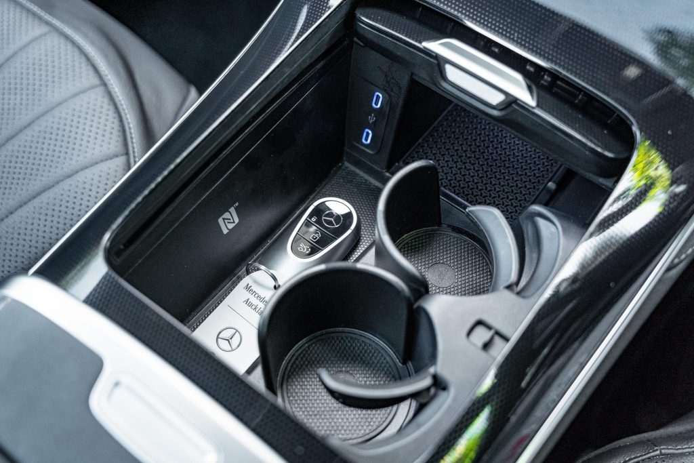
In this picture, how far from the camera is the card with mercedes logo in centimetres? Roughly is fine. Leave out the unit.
66
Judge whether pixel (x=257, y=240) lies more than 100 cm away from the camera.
No
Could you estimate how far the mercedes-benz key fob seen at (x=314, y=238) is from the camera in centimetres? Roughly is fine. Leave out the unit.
69
